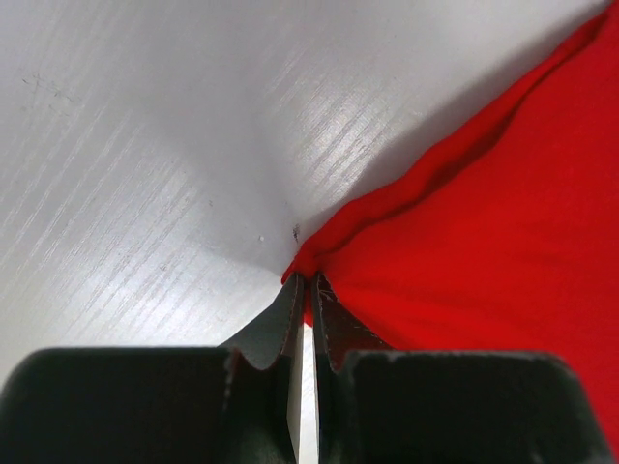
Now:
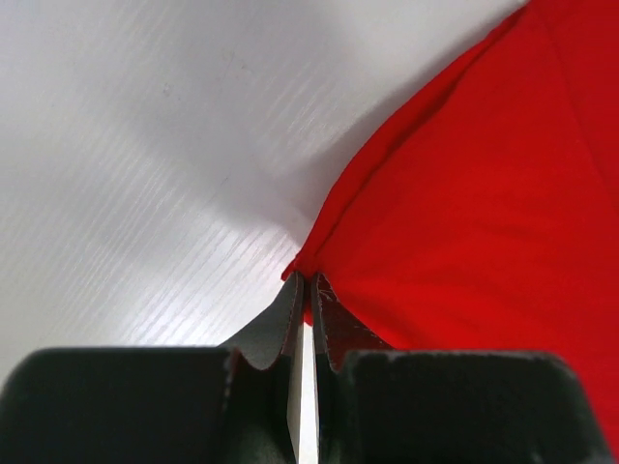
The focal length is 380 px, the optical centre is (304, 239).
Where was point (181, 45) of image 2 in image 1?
out of view
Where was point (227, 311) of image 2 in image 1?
hidden
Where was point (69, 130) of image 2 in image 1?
out of view
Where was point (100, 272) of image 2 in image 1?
out of view
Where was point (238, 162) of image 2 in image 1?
[78, 209]
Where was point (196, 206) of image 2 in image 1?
[35, 257]
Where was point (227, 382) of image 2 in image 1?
on the gripper
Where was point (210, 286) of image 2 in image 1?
[74, 337]
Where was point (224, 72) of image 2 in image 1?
[32, 102]
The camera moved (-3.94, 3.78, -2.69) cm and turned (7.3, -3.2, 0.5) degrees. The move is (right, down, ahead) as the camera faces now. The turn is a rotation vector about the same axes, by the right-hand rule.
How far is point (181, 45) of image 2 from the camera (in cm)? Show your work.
In image 1: out of view, so can't triangulate
Depth ≈ 13.3 cm
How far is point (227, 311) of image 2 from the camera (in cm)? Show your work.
In image 1: hidden, so can't triangulate
Depth ≈ 18.6 cm
